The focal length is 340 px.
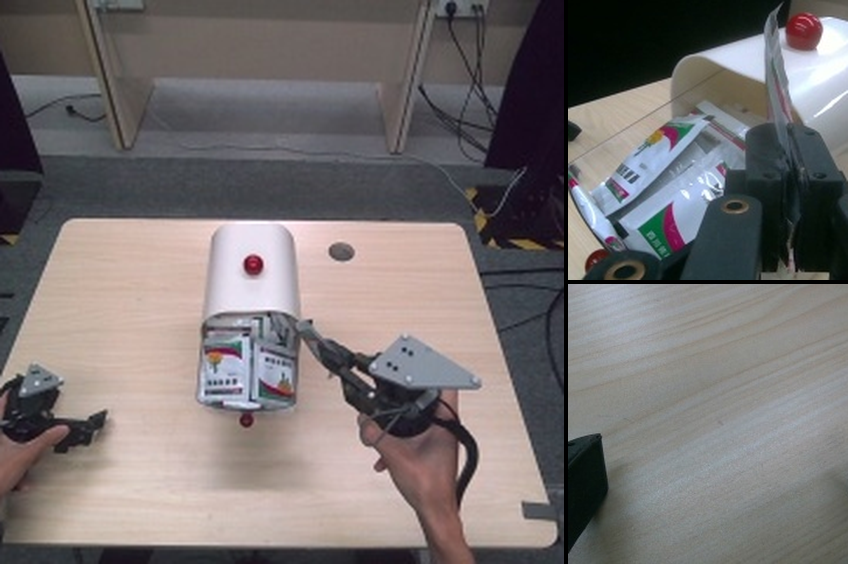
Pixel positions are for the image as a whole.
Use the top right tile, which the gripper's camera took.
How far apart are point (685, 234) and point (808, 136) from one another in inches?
4.34

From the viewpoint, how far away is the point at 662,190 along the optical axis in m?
0.198

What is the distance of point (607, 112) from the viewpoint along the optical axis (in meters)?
0.554

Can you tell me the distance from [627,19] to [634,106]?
0.492 m

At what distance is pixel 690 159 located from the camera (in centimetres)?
21.1

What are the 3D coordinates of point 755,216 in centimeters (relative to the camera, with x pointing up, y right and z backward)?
(-1.5, 1.0, -6.8)

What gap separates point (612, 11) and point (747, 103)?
75.5cm

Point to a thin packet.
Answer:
[774,72]

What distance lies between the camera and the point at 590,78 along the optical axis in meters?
0.964

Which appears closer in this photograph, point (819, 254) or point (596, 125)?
point (819, 254)

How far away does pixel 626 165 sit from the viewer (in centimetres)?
23.2

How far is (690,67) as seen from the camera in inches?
9.73

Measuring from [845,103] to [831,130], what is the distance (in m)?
0.024

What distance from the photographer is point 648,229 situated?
0.186 meters

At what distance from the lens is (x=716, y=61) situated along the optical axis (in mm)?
205

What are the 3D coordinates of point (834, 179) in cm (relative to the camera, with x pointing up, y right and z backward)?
(-0.9, 2.9, -7.5)

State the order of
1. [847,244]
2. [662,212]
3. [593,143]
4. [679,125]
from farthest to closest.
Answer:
[593,143] > [679,125] > [662,212] > [847,244]

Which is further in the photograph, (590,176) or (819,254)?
(590,176)
